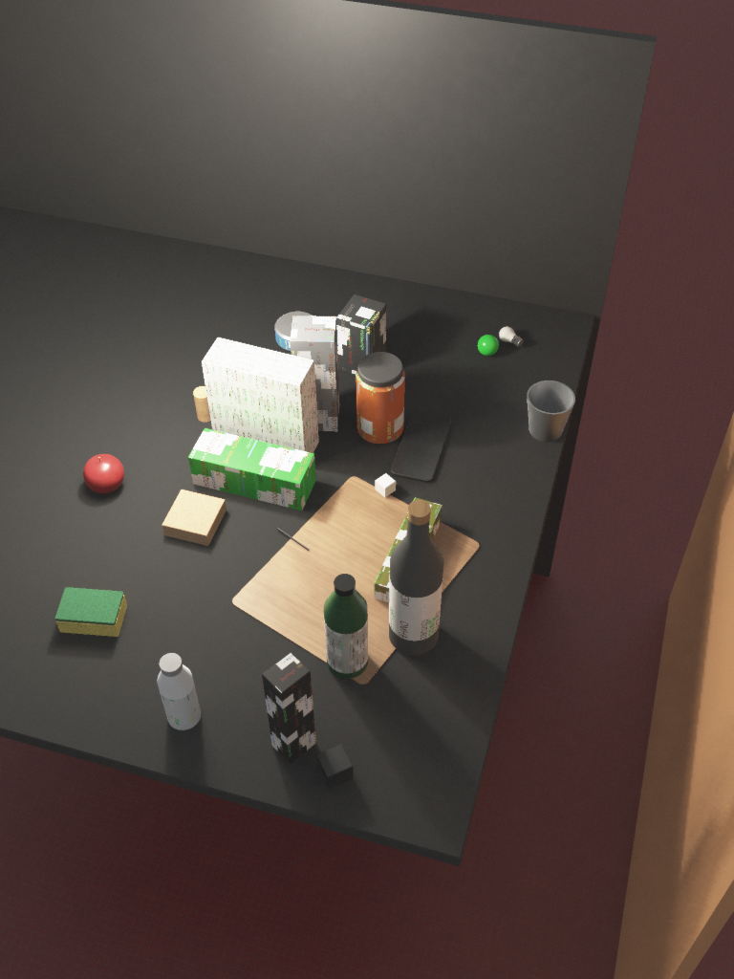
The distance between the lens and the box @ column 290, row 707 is 1.46 meters.
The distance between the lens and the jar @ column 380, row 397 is 1.87 meters.
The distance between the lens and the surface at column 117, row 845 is 2.39 meters.
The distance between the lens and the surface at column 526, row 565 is 1.79 meters.
